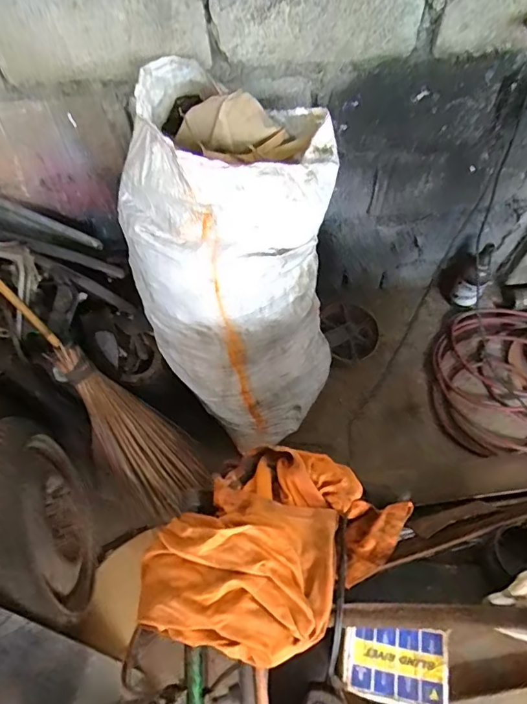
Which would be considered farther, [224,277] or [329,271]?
[329,271]

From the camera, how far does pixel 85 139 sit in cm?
110.9

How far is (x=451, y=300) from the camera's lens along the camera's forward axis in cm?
164.2

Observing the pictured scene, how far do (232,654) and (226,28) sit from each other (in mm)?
1005

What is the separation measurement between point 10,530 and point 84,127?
0.861 meters

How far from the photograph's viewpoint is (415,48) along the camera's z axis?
982mm

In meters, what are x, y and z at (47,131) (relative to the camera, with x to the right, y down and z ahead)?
(-0.482, -0.492, 1.076)

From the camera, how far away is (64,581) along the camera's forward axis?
3.337 ft

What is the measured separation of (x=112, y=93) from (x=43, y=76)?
5.34 inches

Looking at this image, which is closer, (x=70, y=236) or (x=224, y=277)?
(x=224, y=277)

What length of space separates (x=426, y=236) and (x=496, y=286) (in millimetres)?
363

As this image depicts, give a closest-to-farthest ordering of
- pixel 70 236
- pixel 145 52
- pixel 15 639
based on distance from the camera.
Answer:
pixel 15 639 → pixel 145 52 → pixel 70 236

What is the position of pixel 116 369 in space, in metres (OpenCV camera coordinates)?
(-0.368, 0.045, 1.205)

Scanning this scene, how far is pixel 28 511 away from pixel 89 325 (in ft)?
1.633

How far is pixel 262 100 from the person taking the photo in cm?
103.9

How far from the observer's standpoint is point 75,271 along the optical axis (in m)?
1.204

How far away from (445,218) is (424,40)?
1.842ft

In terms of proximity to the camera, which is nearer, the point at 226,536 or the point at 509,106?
the point at 226,536

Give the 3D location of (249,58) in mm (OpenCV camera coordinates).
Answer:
(-28, -582, 958)

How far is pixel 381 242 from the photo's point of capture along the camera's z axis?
4.965ft

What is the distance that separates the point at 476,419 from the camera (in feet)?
4.811

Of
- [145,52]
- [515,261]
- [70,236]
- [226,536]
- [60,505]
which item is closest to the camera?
[226,536]

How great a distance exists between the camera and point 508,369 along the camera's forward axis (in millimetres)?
1531
